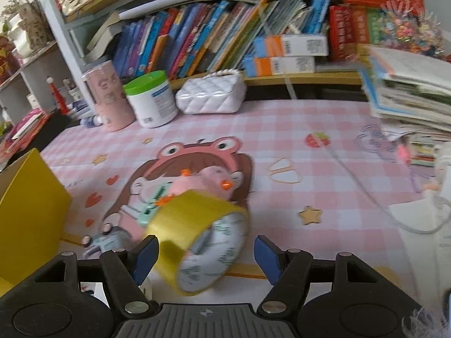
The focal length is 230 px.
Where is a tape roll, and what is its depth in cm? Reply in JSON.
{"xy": [200, 231], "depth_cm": 15.5}
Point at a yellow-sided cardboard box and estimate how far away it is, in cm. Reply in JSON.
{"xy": [28, 201], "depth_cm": 25.6}
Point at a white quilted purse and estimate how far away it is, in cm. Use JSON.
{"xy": [219, 92], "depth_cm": 38.9}
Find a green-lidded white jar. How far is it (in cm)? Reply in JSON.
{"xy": [149, 94], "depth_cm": 41.5}
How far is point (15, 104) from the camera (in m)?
0.906
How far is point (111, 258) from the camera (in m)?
0.084
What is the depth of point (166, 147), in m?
0.399
